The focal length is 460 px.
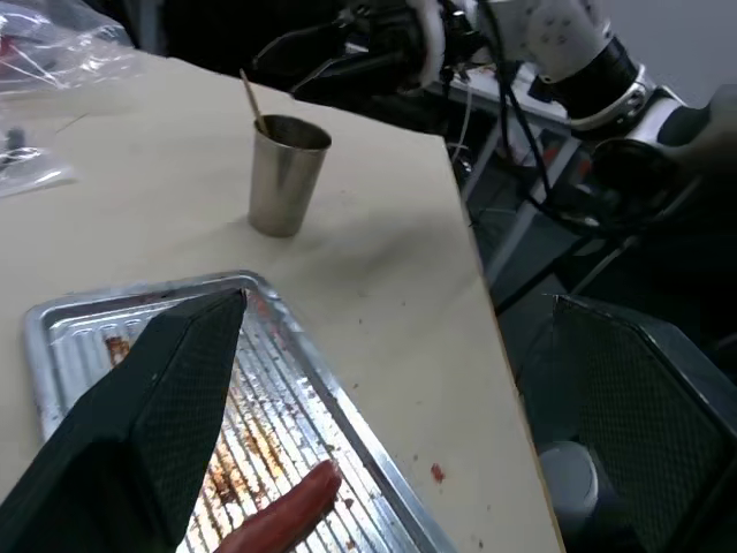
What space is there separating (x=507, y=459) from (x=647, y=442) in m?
0.202

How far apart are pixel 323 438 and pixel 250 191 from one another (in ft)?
0.692

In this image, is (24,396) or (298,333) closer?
(24,396)

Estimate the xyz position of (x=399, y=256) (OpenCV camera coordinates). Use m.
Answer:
(0.026, -0.018, 0.385)

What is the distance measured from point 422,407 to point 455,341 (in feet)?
0.237

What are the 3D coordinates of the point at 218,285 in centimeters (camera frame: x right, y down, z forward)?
(-9.4, 0.5, 28.7)

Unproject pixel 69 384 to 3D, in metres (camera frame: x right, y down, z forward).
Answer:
(-0.141, 0.050, 0.213)

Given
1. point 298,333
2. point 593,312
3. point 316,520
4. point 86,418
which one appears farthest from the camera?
point 298,333

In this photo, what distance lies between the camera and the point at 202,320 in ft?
0.253

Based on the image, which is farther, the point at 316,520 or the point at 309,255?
the point at 309,255

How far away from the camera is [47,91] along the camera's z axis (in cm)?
44.6

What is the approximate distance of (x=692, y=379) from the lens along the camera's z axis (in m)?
0.064

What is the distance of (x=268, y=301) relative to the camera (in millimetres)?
291

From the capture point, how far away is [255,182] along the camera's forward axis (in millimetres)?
352

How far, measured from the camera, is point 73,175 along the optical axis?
0.345m

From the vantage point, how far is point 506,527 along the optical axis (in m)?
0.220

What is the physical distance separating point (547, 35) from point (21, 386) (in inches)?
15.28

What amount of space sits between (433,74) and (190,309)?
11.12 inches

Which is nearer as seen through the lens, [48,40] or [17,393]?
[17,393]

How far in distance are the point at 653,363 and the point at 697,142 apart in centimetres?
34.9

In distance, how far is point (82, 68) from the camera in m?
0.463

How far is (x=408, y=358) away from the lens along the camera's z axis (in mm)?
289

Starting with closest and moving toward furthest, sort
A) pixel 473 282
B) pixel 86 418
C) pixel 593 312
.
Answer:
pixel 86 418 < pixel 593 312 < pixel 473 282
